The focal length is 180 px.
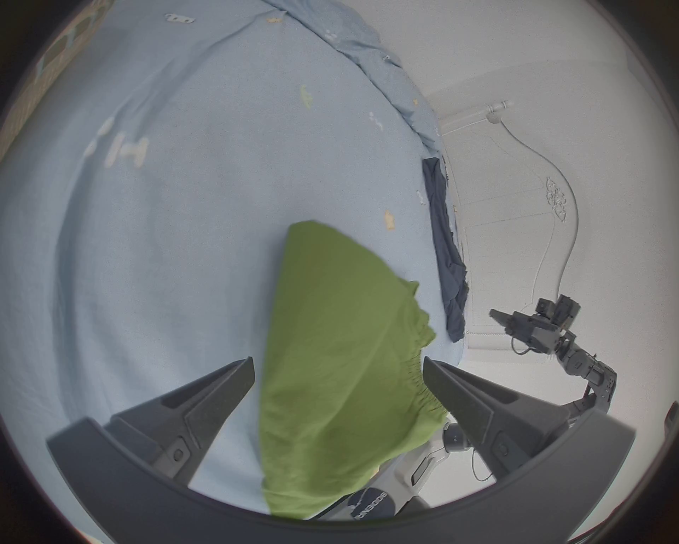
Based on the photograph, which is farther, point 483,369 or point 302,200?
point 483,369

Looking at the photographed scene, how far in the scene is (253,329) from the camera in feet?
0.42

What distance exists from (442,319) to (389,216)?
1.197 feet

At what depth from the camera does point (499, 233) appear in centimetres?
70.2

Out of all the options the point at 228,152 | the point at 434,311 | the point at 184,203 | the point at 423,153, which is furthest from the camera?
the point at 423,153

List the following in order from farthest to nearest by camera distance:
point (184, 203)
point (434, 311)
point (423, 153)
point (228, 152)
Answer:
point (423, 153) > point (434, 311) > point (228, 152) > point (184, 203)

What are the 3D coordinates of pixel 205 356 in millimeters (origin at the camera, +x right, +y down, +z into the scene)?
(-89, 56, 99)

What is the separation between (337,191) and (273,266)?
0.13m

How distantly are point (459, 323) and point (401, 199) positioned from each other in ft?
1.40

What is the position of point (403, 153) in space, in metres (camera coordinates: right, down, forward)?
(0.169, -0.313, 0.415)

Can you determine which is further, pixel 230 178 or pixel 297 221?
pixel 297 221

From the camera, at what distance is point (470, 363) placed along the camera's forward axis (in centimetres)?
71.9

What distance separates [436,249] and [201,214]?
0.54 m

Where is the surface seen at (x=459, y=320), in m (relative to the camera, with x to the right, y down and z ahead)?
(0.380, 0.151, 0.507)

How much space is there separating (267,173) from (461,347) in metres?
0.91

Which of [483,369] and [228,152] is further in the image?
[483,369]

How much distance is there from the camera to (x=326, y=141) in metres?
0.21

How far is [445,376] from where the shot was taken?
7.2 centimetres

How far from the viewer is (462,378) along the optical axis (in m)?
0.07

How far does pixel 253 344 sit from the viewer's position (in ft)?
0.41

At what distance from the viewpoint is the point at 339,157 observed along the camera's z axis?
222mm

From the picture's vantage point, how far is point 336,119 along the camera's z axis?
0.749ft

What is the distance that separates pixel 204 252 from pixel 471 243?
1041 mm
